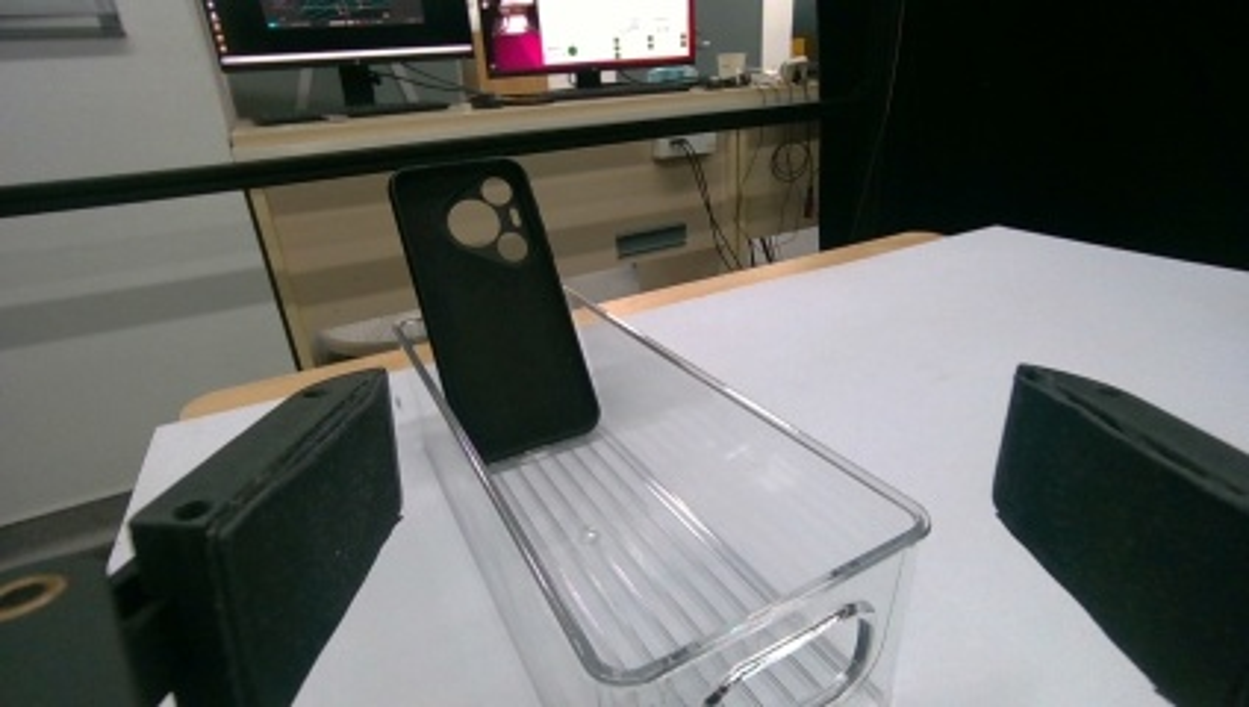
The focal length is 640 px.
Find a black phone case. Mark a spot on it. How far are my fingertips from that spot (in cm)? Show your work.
Where the fingertips would meet: at (680, 395), depth ≈ 11.4 cm
Black phone case: at (516, 390), depth ≈ 34.6 cm
Ahead = object depth - fingertip depth = 34.6 - 11.4 = 23.2 cm
Right of the fingertips ≈ -6.9 cm
Down from the fingertips ≈ 1.3 cm
Straight-line distance = √(ahead² + right² + down²) = √(23.2² + (-6.9)² + 1.3²) = 24.2 cm
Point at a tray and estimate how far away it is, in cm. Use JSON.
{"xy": [690, 546], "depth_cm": 27.1}
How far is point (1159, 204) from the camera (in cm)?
110.9
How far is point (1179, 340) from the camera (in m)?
0.424
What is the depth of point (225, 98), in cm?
133.9
